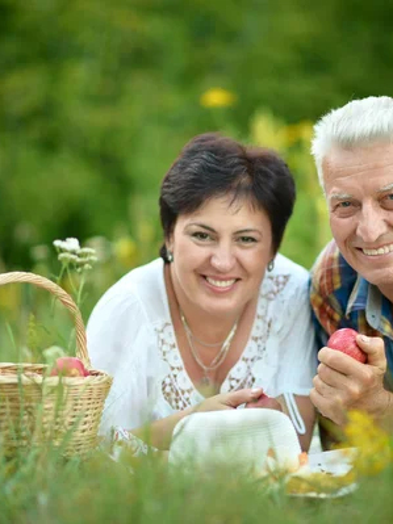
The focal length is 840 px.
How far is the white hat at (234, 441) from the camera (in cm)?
238.1
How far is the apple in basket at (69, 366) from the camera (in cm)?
249.1
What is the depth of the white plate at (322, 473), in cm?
247.2
